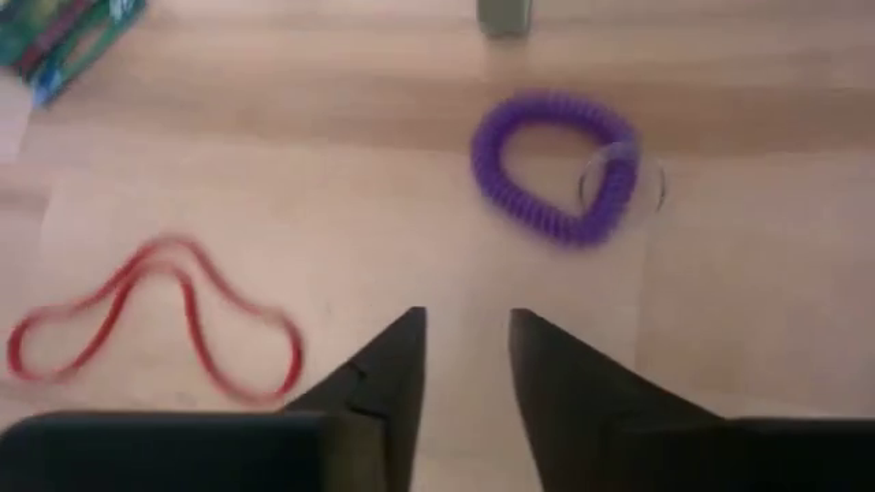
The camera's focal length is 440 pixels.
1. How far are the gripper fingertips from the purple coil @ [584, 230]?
0.05 meters
